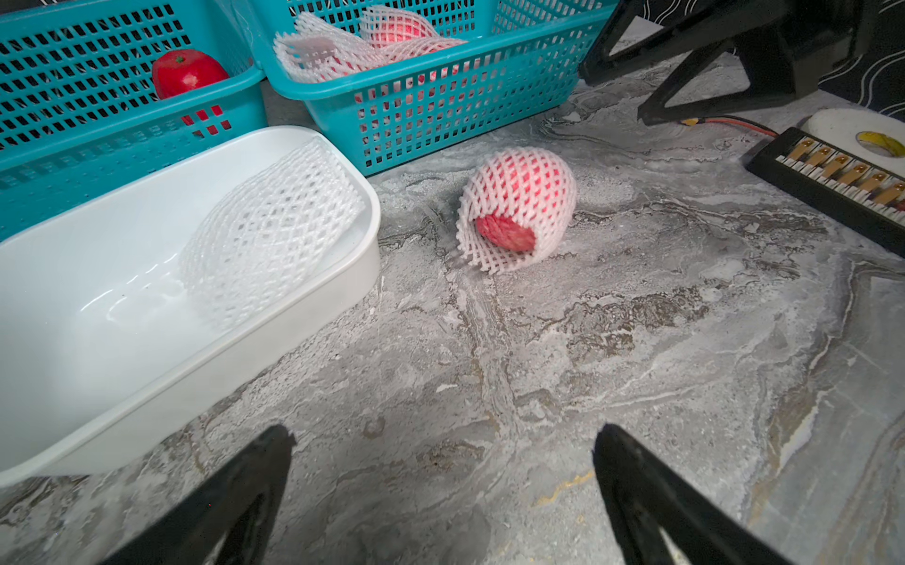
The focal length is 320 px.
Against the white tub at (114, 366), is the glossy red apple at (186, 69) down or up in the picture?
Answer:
up
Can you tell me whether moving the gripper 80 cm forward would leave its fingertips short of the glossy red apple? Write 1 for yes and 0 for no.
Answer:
0
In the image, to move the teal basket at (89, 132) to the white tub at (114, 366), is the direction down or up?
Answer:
down
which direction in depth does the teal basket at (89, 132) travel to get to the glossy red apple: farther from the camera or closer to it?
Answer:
farther
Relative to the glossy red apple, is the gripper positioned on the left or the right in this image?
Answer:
right
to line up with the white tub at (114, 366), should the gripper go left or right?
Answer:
left
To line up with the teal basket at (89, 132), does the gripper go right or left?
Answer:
left
